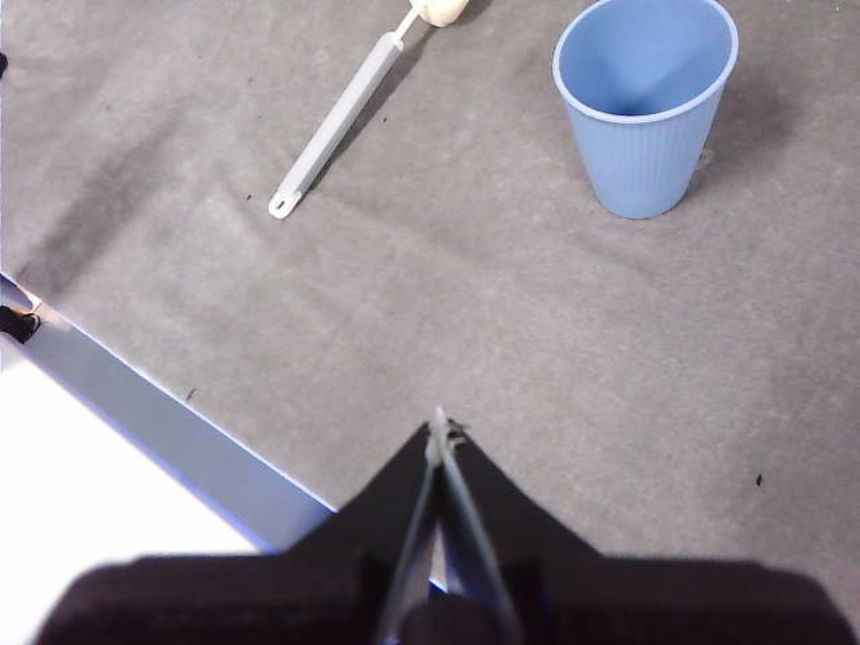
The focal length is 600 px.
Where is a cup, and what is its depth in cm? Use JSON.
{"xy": [642, 67], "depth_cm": 32.9}
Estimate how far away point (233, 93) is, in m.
0.519
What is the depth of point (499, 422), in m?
0.352
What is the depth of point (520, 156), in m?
0.417
